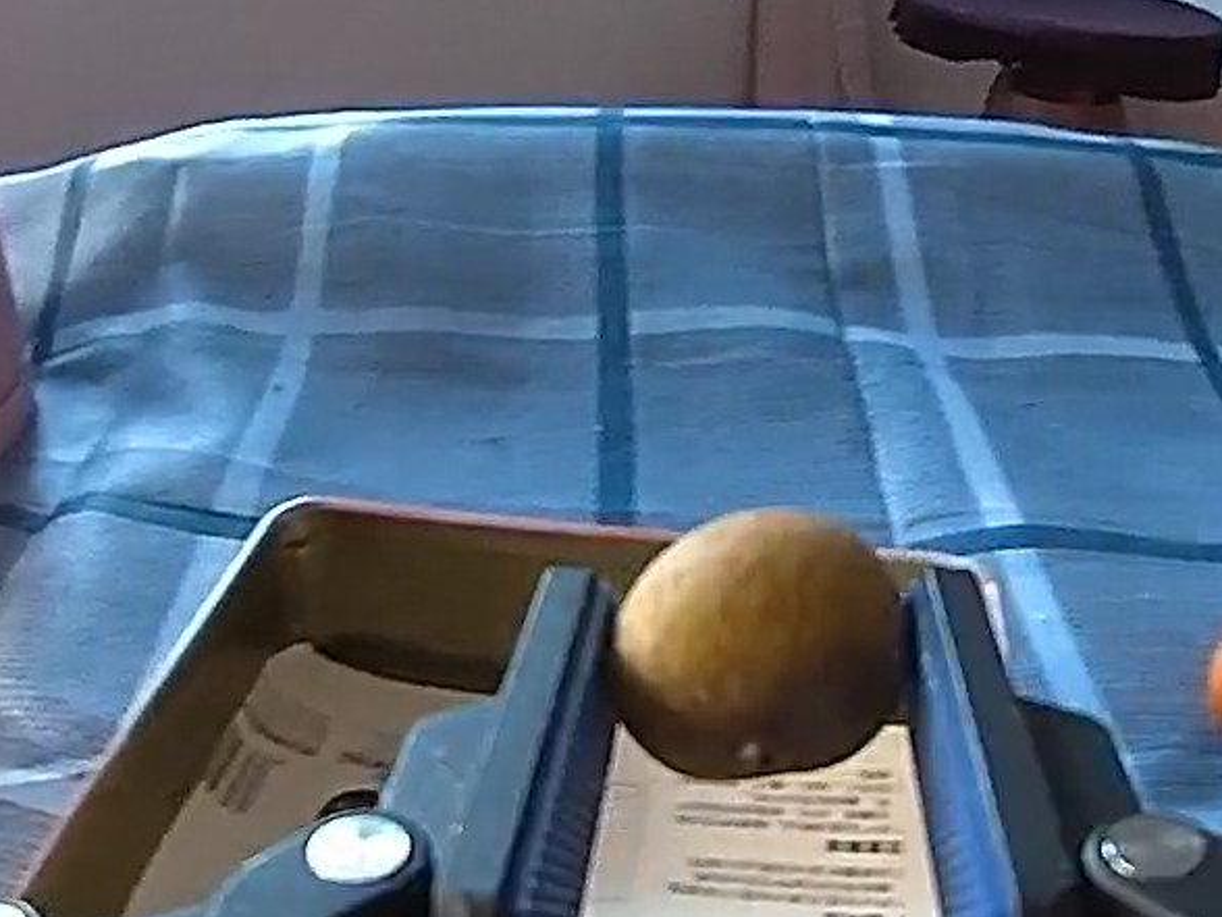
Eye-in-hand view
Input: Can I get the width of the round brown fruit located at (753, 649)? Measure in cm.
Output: 2.6 cm
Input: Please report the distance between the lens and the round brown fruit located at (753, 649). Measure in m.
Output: 0.105 m
